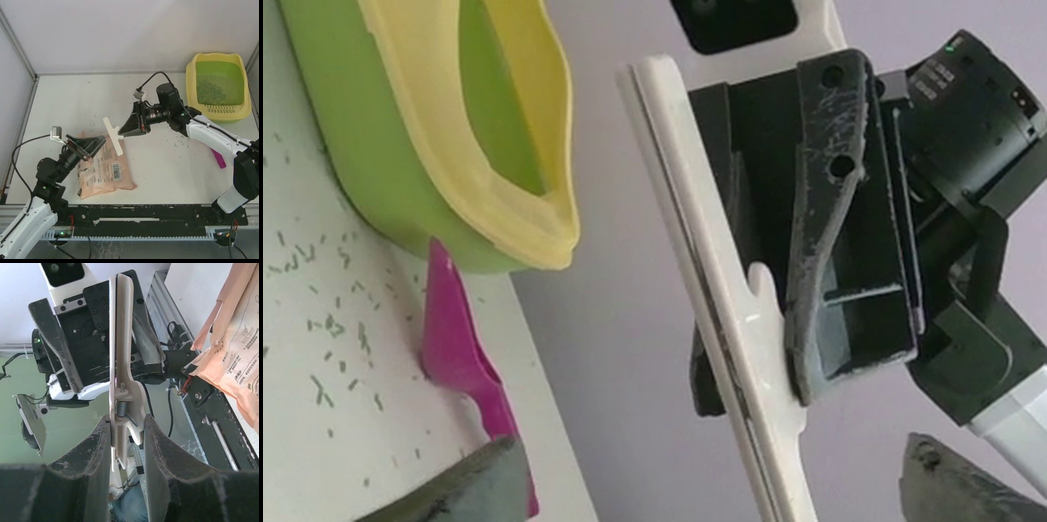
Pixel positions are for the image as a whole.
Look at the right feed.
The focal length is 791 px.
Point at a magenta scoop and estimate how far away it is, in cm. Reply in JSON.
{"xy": [471, 372], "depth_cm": 57.7}
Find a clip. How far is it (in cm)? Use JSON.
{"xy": [746, 372], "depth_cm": 16.5}
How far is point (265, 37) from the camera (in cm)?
54.0
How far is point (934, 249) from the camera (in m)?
0.35
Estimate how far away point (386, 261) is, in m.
0.59
